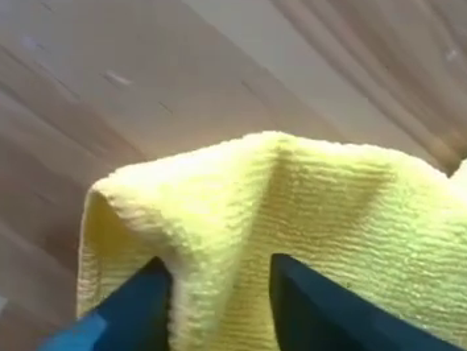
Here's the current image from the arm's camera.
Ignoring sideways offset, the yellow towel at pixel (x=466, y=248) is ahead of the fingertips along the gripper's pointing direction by 0.6cm.
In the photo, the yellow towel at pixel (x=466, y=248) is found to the right of the gripper.
